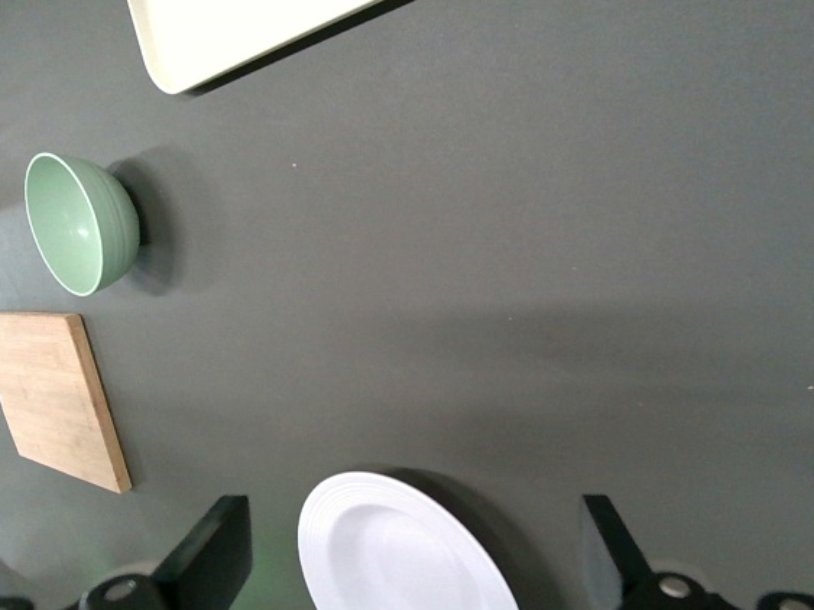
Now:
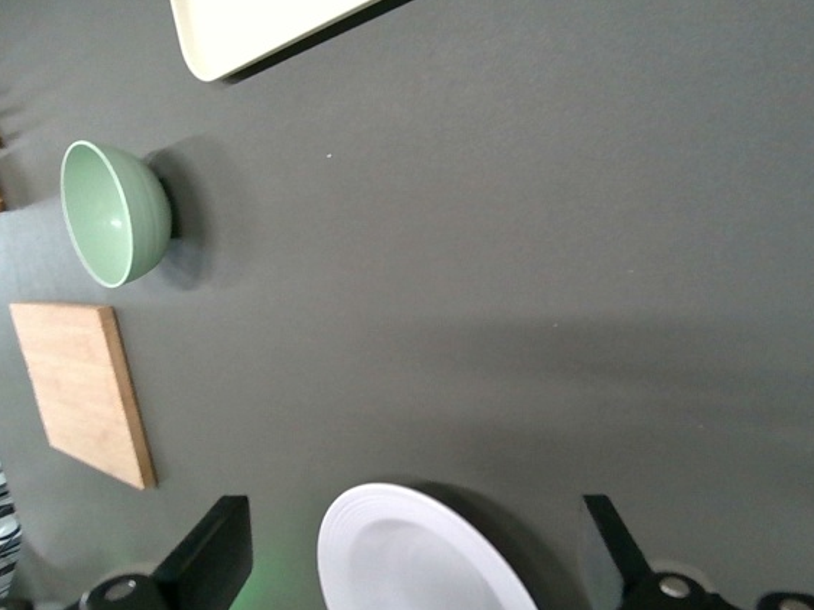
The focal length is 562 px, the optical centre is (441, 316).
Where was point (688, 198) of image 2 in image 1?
[622, 202]
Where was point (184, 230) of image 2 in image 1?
[153, 237]
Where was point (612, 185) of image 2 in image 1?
[556, 191]
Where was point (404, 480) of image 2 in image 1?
[380, 468]
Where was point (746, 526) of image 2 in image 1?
[683, 490]
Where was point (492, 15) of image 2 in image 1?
[442, 36]
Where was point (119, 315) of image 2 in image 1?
[88, 322]
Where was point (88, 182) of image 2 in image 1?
[53, 193]
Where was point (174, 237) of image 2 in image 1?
[143, 244]
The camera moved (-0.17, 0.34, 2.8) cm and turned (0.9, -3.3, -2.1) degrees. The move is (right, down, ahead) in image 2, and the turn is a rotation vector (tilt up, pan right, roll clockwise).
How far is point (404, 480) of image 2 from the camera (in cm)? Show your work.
Same point in image 1: (380, 468)
Lens distortion: small
Corrected for the turn = (380, 468) rotated by (-0.9, 3.3, 2.1) degrees = (407, 475)
Parallax in y = 475 - 480 = -5 px, too small to triangulate
Depth ~ 43.1 cm
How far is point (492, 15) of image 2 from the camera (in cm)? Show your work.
Same point in image 1: (442, 36)
Lens distortion: small
Corrected for the turn = (442, 36) rotated by (-0.9, 3.3, 2.1) degrees = (484, 47)
Parallax in y = 47 - 15 = 32 px
Pixels from centre = 47 - 316 = -269 px
Depth = (focal length * move down - pixels from centre * move ahead) / parallax = (562 * 0.34 - (-269) * 2.8) / 32 = (191.08 - (-753.2)) / 32 = 944.28 / 32 = 29.5 cm
